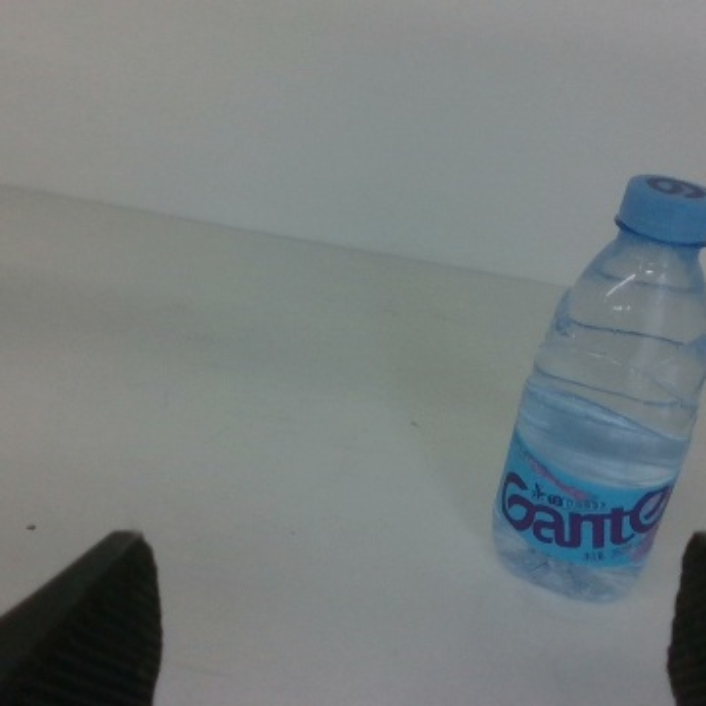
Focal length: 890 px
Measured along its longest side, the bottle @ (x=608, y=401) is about 163 mm.
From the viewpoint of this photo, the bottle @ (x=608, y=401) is 316 mm away.
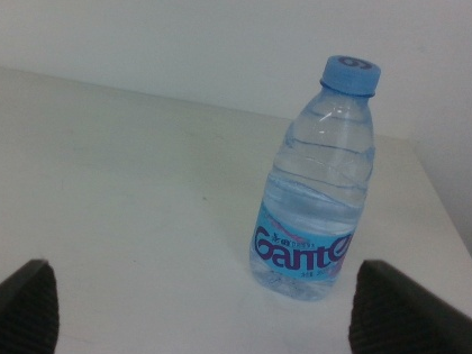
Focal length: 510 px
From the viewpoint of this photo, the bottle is 315 mm away.
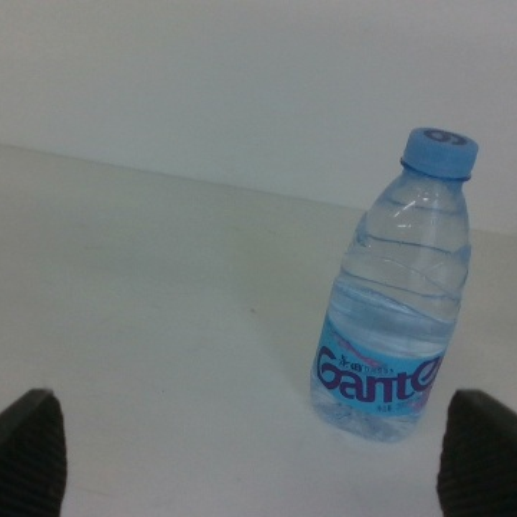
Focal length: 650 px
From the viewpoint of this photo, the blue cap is 290 mm away.
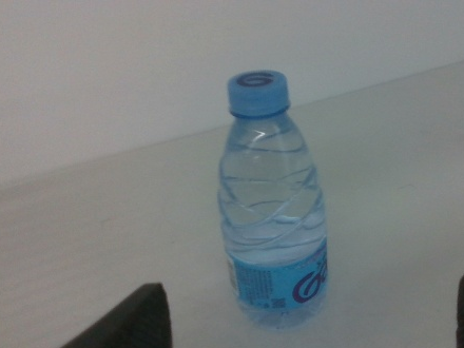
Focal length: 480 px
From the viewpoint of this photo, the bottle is 277 mm away.
